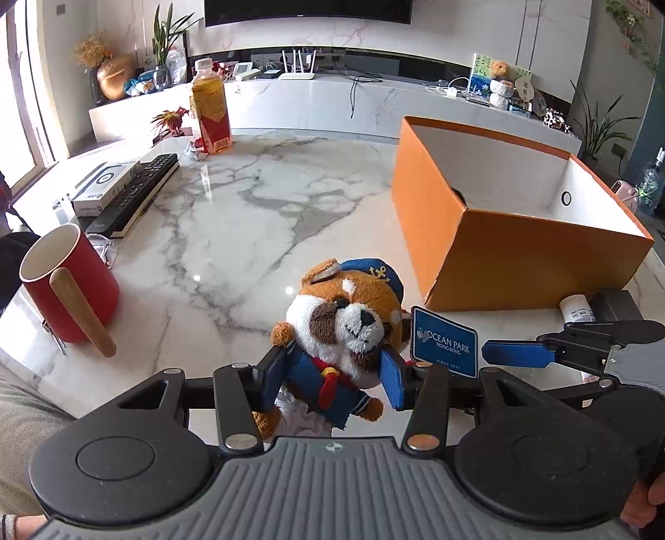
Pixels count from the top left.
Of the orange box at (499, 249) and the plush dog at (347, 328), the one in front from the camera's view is the plush dog.
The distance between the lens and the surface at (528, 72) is 1294 mm.
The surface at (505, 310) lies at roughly 286 mm from the camera.
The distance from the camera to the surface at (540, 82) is 1326 mm.
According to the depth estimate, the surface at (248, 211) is 384 mm from the camera.
